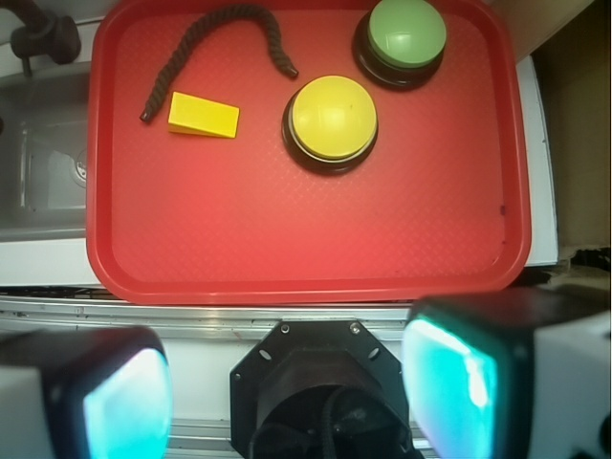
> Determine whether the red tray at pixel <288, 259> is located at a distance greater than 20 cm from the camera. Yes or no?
yes
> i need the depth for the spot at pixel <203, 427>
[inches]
about 11.2 in
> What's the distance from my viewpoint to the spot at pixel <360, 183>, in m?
about 0.291 m
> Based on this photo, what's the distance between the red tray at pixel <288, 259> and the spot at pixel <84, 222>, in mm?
about 204 mm
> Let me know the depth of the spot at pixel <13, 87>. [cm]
about 30.7 cm
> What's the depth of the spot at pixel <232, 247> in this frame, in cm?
about 28.8 cm
